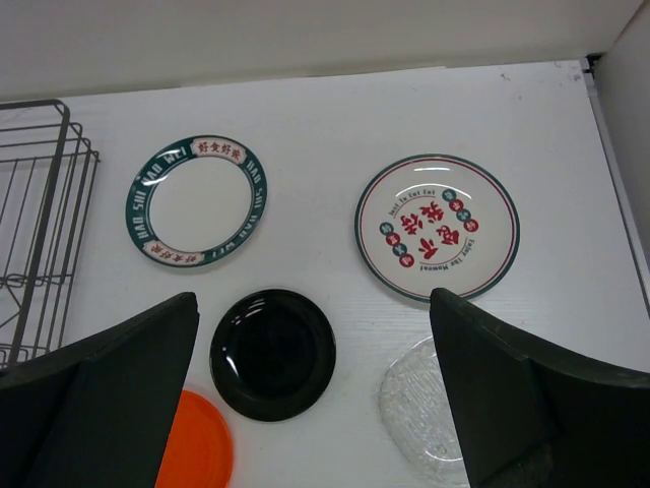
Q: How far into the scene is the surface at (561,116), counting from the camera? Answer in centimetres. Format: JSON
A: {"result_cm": 55.4}
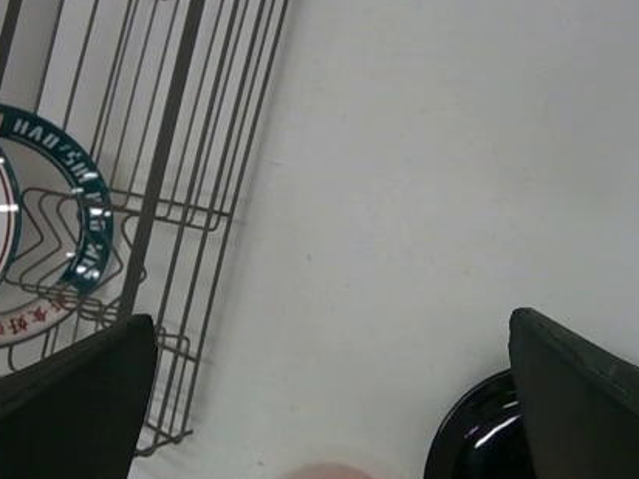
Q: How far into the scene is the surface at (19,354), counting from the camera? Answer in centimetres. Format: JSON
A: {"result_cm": 63.9}
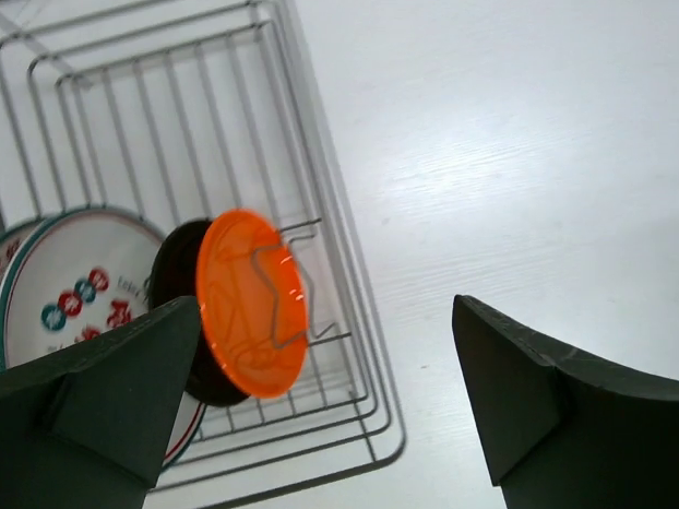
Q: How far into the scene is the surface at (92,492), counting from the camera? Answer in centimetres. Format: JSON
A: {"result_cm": 8.7}
